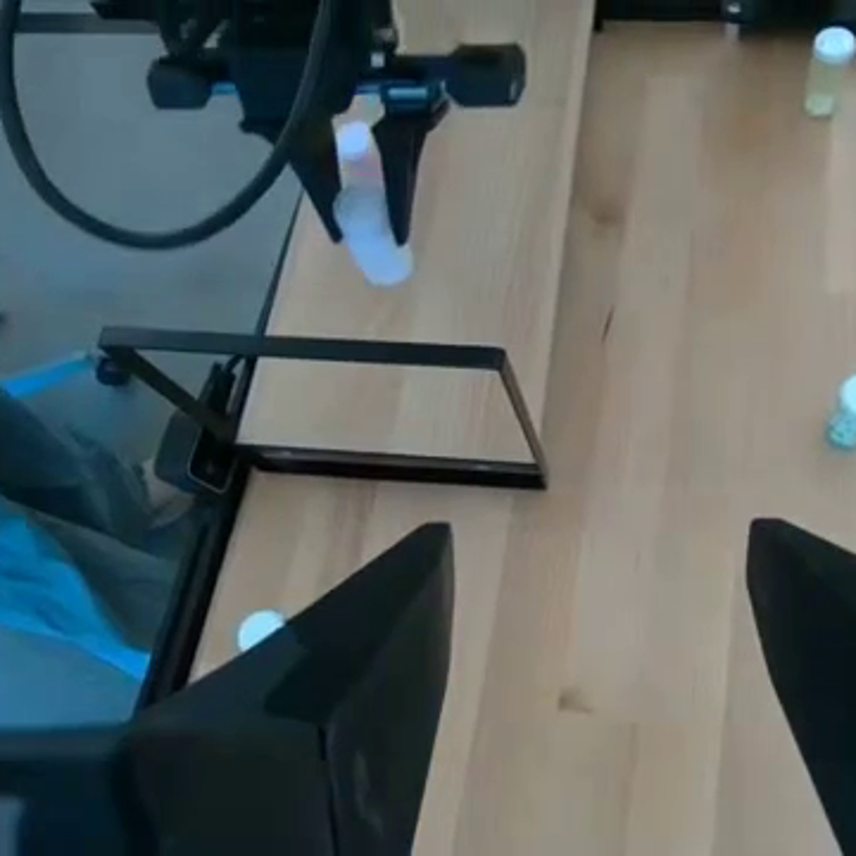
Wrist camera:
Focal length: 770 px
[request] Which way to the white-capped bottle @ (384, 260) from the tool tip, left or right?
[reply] Left
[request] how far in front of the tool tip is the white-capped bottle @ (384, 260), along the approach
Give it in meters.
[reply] Roughly 0.356 m
